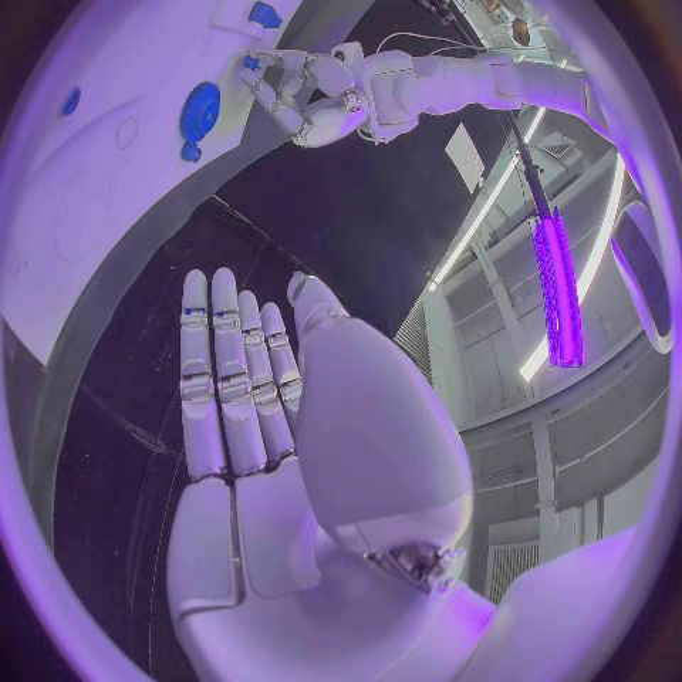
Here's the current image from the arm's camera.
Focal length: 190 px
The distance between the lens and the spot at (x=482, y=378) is 232 centimetres.
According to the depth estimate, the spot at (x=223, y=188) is 70 centimetres from the camera.
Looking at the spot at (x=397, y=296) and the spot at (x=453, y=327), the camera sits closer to the spot at (x=397, y=296).
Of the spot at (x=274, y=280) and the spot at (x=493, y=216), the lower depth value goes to the spot at (x=274, y=280).
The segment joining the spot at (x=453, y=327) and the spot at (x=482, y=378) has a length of 85 centimetres.
